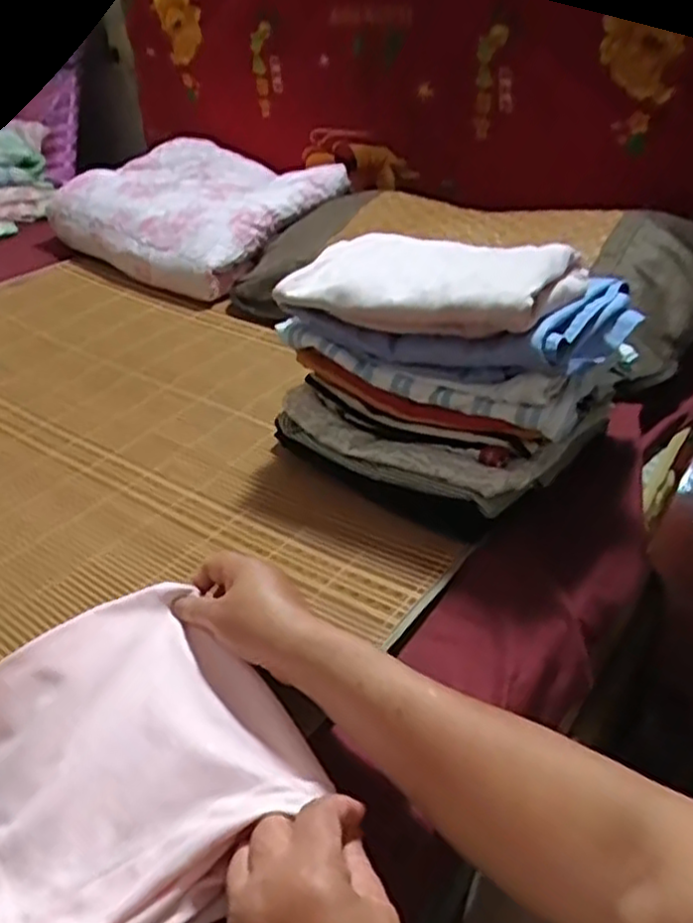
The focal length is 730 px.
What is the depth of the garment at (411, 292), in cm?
68.1
